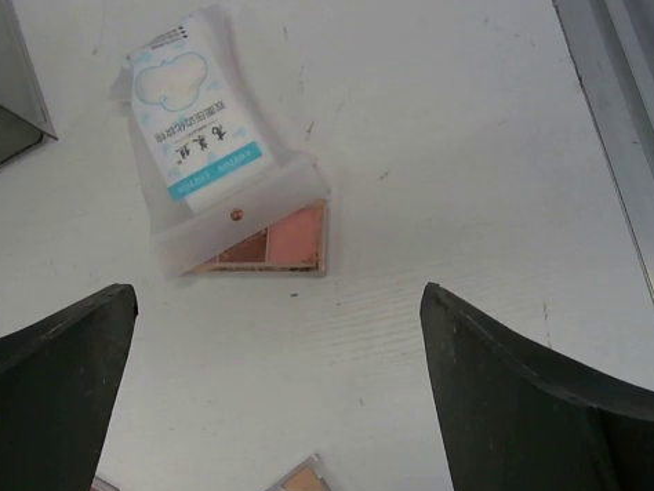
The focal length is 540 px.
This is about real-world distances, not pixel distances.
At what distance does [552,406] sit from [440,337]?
0.189ft

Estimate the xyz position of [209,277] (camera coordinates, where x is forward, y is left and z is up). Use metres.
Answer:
(0.345, 0.076, -0.021)

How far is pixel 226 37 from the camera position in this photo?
37.3 cm

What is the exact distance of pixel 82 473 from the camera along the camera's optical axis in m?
0.11

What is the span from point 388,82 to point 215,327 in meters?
0.19

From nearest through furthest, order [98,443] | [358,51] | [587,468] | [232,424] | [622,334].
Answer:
[587,468]
[98,443]
[622,334]
[232,424]
[358,51]

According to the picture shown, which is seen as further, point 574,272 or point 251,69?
point 251,69

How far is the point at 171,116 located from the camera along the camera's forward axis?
331 millimetres

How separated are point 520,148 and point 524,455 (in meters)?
0.27

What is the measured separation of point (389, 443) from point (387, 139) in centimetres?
18.1

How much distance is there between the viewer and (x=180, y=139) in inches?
12.92

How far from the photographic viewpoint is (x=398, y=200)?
332 mm

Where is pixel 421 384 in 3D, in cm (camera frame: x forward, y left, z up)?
(30.2, -5.2, -7.7)

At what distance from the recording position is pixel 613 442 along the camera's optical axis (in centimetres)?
6.2

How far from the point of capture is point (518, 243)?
0.31 m

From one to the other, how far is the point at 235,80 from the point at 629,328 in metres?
0.27

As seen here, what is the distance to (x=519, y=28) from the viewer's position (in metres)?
0.34

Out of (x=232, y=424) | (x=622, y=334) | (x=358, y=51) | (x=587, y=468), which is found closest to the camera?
(x=587, y=468)

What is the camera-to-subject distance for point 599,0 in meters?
0.35

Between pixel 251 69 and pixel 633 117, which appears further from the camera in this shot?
pixel 251 69

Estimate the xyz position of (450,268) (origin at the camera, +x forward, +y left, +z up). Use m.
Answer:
(0.315, -0.071, -0.013)

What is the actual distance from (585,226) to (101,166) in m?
0.32

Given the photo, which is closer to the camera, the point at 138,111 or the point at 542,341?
the point at 542,341
